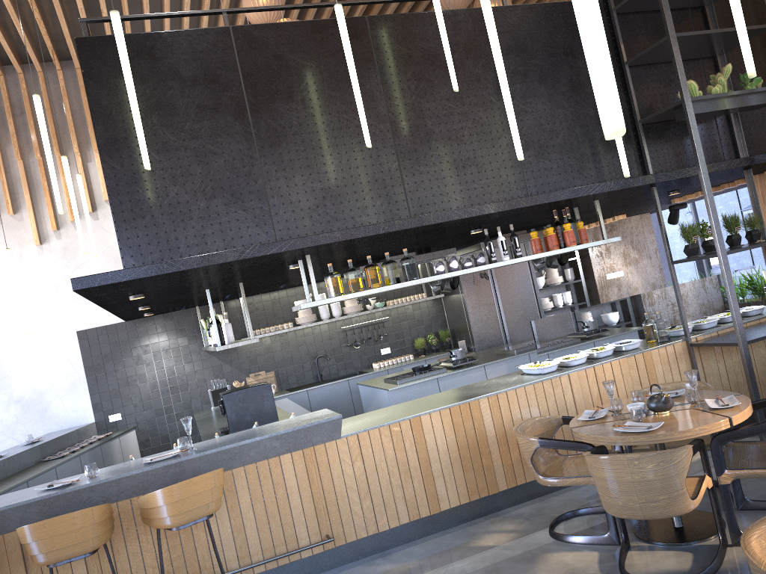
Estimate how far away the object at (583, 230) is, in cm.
616.2
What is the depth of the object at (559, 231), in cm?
607.3
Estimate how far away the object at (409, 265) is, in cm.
552.9
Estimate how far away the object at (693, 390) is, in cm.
415.9
